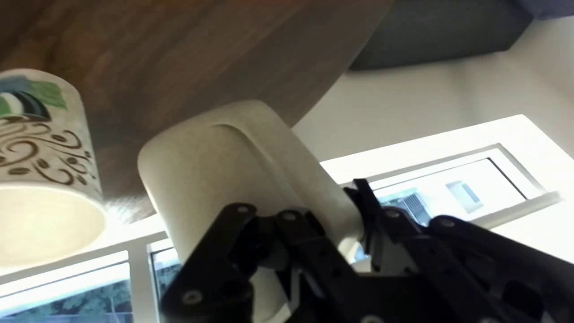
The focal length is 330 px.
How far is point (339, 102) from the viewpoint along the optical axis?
101.6 centimetres

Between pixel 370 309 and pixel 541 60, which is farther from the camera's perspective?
pixel 541 60

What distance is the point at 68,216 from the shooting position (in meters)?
0.205

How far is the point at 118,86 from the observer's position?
0.271 meters

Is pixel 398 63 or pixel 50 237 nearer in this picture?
pixel 50 237

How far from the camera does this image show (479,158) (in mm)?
1163

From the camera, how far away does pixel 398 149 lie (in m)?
0.954

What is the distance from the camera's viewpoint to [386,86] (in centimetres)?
108.6

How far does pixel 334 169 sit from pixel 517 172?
645 mm

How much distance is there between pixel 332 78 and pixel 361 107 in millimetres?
683

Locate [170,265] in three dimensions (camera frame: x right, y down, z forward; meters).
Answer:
(-0.322, 0.280, 0.897)

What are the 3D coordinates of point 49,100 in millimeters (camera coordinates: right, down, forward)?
(-159, -42, 219)

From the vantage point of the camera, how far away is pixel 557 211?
94.8cm

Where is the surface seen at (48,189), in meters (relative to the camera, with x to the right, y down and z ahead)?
(-0.128, 0.014, 0.175)

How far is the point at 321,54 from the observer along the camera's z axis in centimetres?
32.0

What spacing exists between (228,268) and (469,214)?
120.3 cm

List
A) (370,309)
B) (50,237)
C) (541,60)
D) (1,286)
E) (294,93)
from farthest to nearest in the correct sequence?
(541,60), (1,286), (294,93), (50,237), (370,309)

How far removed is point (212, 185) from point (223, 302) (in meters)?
0.074

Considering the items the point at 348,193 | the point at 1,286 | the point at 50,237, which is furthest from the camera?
the point at 1,286

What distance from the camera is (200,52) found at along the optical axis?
272 millimetres

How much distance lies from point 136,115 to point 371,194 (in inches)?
9.50
